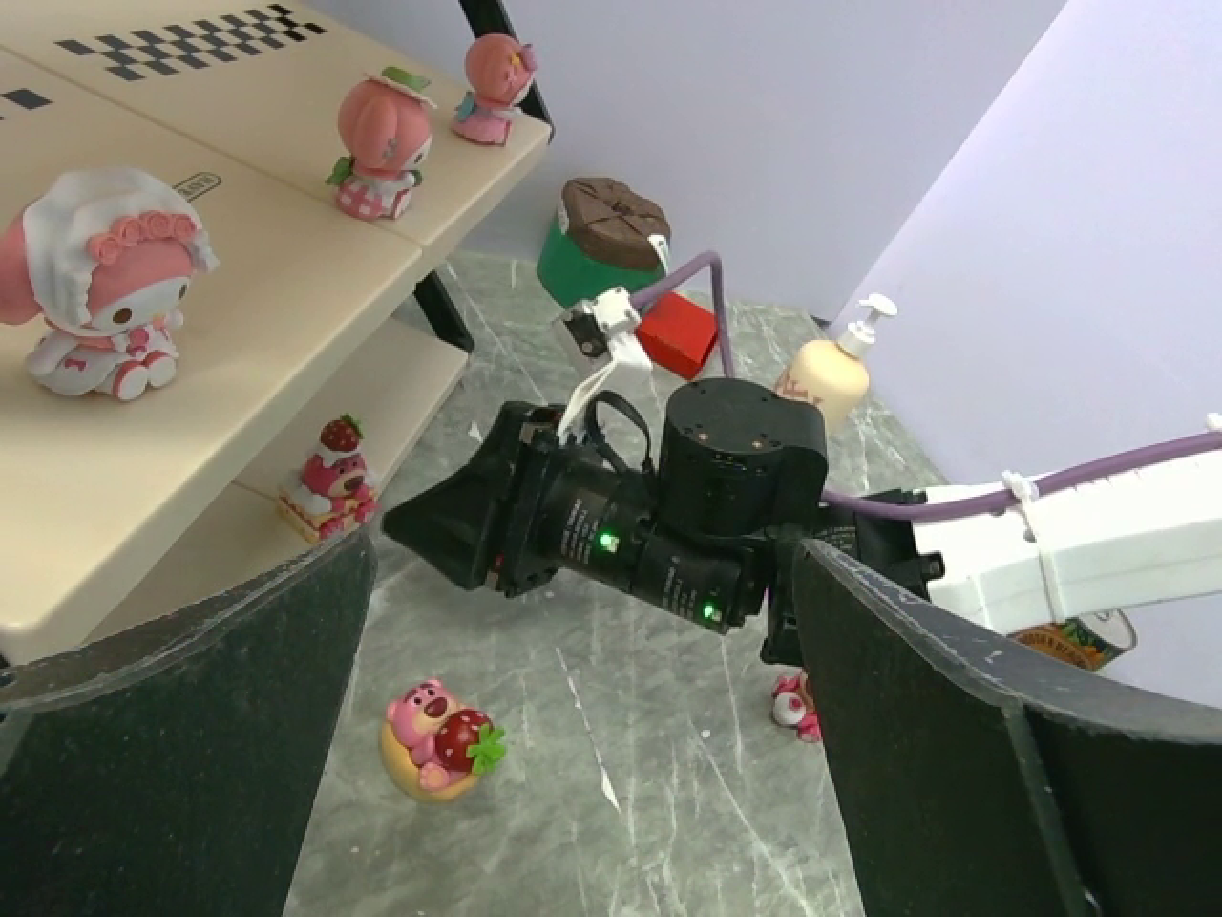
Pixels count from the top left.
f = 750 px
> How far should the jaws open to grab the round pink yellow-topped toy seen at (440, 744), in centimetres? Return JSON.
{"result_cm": 6.2}
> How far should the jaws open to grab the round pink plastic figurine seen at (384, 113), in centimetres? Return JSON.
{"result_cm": 3.6}
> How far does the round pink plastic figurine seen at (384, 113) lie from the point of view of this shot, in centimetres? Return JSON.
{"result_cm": 30.4}
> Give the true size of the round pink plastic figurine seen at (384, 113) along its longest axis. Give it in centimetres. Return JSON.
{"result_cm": 6.4}
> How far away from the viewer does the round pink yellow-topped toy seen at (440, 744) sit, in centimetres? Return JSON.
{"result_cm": 38.0}
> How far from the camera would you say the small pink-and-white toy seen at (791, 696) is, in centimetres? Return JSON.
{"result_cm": 52.7}
